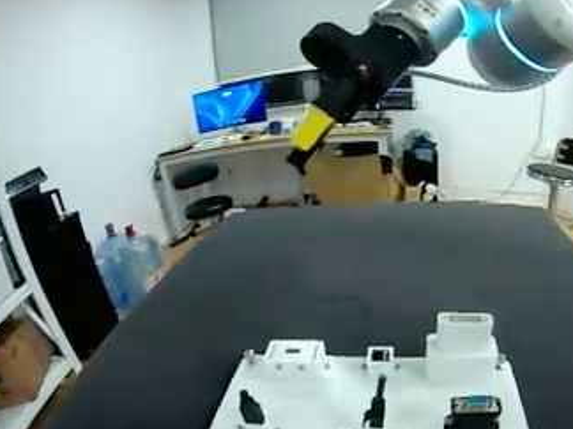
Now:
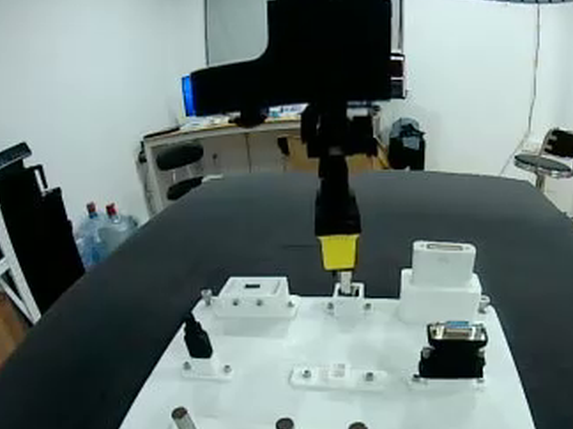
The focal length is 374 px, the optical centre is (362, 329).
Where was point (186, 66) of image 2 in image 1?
[195, 84]
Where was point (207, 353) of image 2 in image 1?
[260, 420]
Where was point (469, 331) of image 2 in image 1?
[485, 403]
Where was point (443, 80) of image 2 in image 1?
[453, 90]
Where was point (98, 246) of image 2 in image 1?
[118, 265]
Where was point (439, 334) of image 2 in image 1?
[460, 407]
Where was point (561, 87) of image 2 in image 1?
[570, 92]
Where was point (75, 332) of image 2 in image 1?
[123, 387]
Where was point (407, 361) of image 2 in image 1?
[433, 422]
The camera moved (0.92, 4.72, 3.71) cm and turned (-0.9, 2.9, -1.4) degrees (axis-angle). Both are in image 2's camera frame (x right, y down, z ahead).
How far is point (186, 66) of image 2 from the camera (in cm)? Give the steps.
In image 1: (195, 84)
Lens distortion: too large to triangulate
Depth ~ 231.2 cm
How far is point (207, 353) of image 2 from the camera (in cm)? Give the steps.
In image 1: (260, 420)
Lens distortion: too large to triangulate
Depth ~ 22.8 cm
